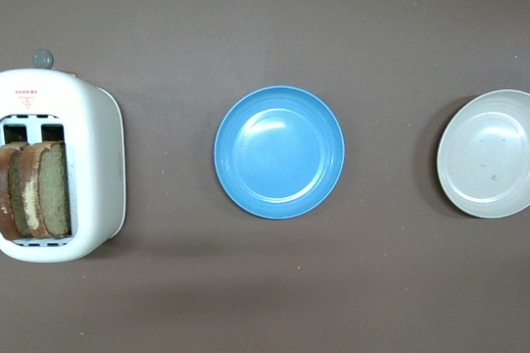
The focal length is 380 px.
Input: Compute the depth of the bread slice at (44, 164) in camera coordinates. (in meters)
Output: 0.390m
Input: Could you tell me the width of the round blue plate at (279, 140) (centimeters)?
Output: 19.7cm
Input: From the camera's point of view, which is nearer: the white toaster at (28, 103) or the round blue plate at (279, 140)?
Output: the white toaster
